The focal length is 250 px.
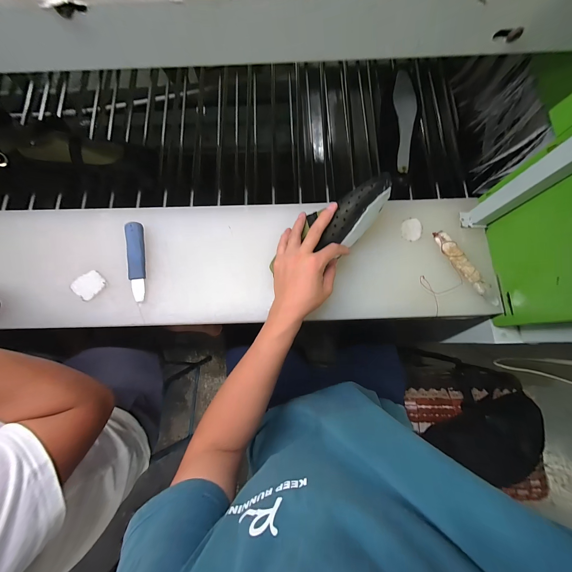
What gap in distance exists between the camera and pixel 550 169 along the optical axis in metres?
0.339

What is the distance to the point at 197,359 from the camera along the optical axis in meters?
1.153

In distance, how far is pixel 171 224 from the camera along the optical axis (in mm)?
499

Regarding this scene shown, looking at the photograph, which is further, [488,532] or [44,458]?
[44,458]

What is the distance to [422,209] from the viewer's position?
0.503 metres

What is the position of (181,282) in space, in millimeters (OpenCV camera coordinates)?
(-200, -8, 472)

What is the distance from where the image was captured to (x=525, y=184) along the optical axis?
1.229ft

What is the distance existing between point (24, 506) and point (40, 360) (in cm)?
15.9

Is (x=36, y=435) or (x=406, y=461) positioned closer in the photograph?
(x=406, y=461)

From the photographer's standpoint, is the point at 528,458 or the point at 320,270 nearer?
the point at 320,270

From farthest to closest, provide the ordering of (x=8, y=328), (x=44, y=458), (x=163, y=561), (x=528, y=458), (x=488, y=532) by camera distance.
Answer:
1. (x=528, y=458)
2. (x=8, y=328)
3. (x=44, y=458)
4. (x=163, y=561)
5. (x=488, y=532)

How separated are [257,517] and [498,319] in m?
0.511

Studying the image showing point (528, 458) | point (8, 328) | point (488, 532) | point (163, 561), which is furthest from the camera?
point (528, 458)

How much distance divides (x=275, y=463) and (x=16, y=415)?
0.343m

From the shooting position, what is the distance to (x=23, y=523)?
0.255 meters

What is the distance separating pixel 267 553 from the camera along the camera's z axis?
0.191 m

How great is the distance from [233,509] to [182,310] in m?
0.314

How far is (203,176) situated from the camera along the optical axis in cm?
71.9

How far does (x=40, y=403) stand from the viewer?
332 mm

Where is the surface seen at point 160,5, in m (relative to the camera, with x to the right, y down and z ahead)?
(-0.121, -0.270, 0.237)

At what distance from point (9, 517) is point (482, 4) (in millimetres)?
691

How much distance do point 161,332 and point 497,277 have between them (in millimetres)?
842

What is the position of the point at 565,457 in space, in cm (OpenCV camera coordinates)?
(111.9, 68.8, 98.9)
